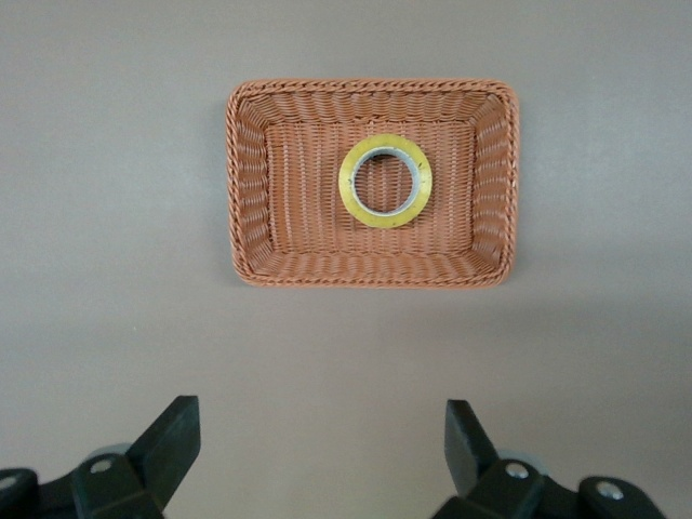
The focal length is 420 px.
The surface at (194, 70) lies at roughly five hundred forty-nine millimetres from the camera.
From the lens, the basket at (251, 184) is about five hundred twenty-nine millimetres away.
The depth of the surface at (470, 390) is five hundred ninety-nine millimetres.
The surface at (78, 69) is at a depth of five hundred fifty-two millimetres.
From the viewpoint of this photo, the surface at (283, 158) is five hundred fifty-six millimetres away.
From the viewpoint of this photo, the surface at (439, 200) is five hundred sixty millimetres away.
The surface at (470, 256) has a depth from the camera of five hundred fifty-three millimetres.
